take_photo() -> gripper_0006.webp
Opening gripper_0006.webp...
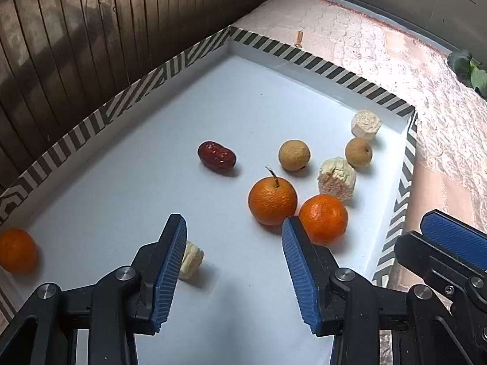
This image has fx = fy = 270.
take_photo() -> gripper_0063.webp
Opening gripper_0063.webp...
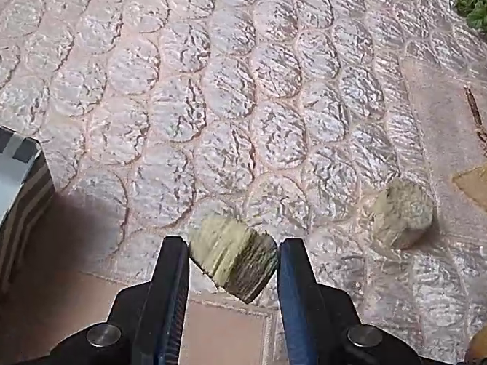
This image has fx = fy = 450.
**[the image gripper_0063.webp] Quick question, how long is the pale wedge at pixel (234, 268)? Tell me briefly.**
Best guess, 0.026 m.

